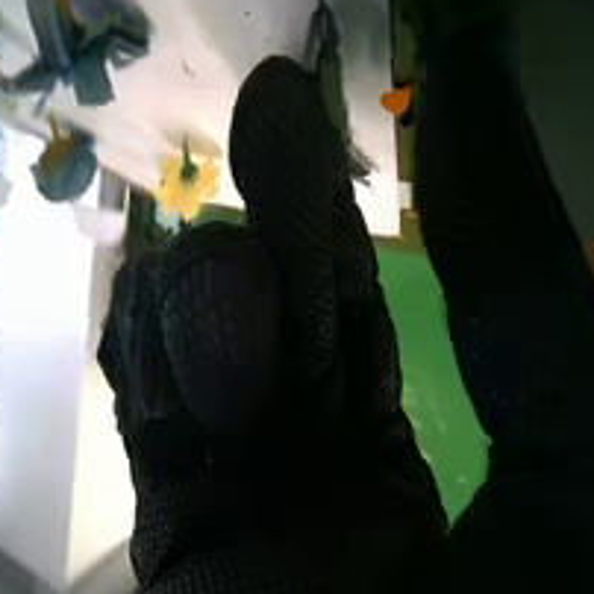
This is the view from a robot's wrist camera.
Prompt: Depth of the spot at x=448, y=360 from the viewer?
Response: 4 feet

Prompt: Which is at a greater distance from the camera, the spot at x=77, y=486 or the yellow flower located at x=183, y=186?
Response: The spot at x=77, y=486

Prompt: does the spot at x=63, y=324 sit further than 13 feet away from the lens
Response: No

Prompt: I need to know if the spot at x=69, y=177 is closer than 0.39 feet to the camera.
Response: No

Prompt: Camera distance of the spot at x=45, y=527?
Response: 9 feet

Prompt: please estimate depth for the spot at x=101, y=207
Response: 8 feet

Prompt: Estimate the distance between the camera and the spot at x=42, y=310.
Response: 9 feet

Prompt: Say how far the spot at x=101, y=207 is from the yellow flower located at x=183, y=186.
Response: 9 feet

